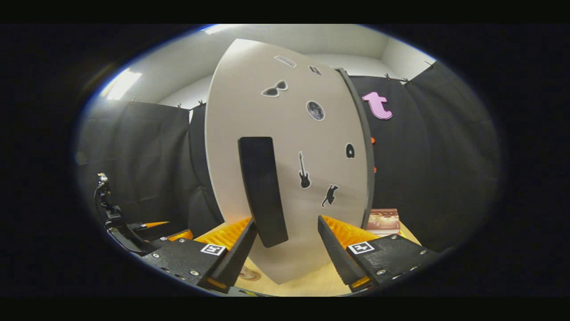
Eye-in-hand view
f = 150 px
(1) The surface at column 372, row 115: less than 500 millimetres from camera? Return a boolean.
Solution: false
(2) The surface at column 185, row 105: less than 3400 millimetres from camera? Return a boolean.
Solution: true
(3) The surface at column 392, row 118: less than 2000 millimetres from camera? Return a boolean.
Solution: true
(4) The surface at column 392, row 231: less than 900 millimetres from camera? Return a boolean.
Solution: true
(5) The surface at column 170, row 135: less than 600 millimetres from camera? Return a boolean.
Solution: false
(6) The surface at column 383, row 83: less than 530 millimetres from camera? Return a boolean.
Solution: false
